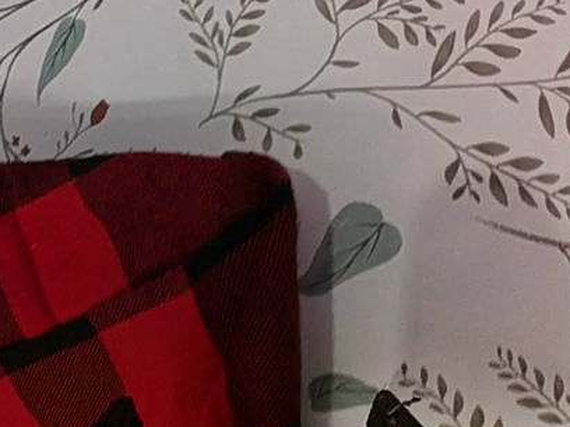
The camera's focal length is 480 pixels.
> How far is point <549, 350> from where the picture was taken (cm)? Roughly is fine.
11 cm
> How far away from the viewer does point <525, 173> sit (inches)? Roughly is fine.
5 in
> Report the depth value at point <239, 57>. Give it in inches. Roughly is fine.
5 in
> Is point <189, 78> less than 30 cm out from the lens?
Yes
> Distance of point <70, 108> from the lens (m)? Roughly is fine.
0.14 m
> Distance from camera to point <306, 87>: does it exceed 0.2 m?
No
